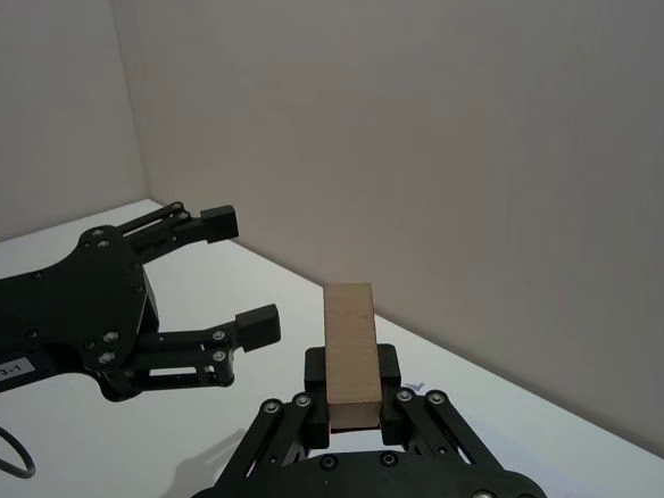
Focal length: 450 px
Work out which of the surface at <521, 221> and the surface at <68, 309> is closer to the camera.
It's the surface at <68, 309>.
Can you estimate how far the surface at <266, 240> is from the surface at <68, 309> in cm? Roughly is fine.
43 cm or so.
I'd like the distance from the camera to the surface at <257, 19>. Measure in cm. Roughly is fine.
Depth: 47 cm.
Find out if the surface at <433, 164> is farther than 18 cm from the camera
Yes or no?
yes
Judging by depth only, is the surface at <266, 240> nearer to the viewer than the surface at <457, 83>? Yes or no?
no
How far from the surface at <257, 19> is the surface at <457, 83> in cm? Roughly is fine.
Approximately 24 cm.
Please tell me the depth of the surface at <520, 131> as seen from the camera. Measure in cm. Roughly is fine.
33 cm, roughly.
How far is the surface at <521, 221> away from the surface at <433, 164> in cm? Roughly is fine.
Estimated: 9 cm.
